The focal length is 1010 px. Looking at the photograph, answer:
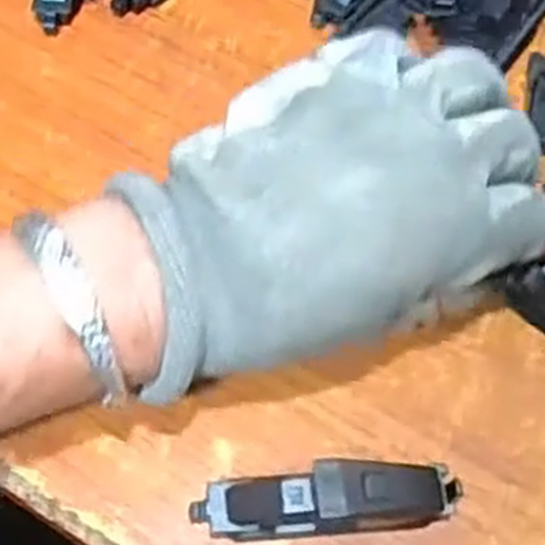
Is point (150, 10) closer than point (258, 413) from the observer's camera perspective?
No

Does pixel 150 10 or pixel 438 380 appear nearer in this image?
pixel 438 380

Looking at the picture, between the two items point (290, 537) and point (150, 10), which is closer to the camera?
point (290, 537)

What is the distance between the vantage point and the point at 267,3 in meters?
0.416

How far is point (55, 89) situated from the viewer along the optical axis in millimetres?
394

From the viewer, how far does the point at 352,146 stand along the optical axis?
296 mm

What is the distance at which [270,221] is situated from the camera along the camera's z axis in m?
0.291

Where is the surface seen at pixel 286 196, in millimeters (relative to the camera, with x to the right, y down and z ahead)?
(4, -22, 293)

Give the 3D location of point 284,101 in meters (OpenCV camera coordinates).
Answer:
(0.003, -0.052, 0.308)

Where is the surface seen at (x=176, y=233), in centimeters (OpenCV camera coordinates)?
(-2.8, -1.1, 29.0)

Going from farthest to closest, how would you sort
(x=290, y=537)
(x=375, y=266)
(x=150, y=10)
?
(x=150, y=10), (x=290, y=537), (x=375, y=266)

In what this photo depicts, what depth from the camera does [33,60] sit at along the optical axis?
398 millimetres

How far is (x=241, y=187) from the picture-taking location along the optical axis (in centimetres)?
29.5

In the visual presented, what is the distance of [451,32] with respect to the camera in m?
0.396

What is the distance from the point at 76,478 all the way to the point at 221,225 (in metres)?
0.102

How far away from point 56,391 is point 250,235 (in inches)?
2.79

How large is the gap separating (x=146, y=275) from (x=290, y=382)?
0.082 meters

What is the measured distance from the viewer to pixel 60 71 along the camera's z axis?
1.305ft

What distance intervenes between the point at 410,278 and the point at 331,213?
1.13 inches

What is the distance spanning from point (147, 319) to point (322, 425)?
0.281ft

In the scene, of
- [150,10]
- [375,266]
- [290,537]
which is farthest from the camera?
[150,10]

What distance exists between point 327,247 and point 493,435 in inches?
3.91

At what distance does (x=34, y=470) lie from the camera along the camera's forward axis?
0.329 m
